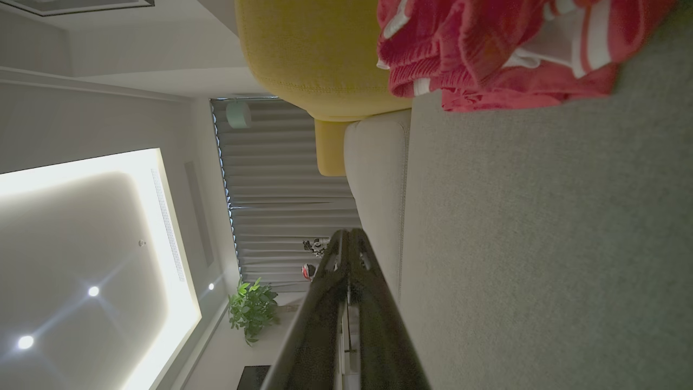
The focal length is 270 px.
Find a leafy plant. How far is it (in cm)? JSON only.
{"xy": [252, 308], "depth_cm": 354.1}
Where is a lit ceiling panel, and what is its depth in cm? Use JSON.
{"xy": [81, 243], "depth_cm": 200.2}
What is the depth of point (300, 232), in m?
4.175
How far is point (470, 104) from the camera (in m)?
0.204
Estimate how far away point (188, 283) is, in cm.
329.1
